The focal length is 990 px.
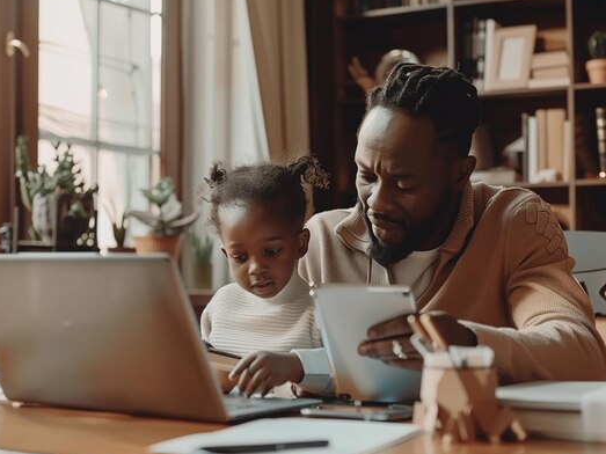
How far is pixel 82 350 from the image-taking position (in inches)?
44.0

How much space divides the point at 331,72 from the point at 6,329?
2901 millimetres

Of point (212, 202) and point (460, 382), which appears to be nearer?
point (460, 382)

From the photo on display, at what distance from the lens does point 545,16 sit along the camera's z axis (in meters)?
3.71

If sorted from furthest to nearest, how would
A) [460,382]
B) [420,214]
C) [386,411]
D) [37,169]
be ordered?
[37,169] → [420,214] → [386,411] → [460,382]

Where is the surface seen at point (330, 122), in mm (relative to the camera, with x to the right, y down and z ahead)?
(110, -417, 3945)

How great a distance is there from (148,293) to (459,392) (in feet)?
1.08

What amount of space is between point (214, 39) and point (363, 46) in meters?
0.82

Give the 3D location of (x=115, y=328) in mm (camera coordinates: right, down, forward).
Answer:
(-202, 109, 1070)

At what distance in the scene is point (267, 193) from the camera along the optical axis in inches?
60.1

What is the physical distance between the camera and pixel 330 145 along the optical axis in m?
3.94

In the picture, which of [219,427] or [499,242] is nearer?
[219,427]

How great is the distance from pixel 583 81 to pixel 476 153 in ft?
1.50

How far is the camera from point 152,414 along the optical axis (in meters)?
1.14

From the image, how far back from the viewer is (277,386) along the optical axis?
1.26 m

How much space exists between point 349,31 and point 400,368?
3.02 m

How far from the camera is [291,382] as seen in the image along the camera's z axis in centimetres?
128

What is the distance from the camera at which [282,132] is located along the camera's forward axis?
3.57 metres

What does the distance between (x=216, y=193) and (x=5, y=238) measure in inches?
48.5

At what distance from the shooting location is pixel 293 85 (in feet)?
12.0

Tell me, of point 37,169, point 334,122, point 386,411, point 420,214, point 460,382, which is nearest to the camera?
point 460,382

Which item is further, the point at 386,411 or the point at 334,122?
the point at 334,122

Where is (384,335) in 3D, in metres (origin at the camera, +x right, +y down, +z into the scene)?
(0.09, 0.12, 1.09)
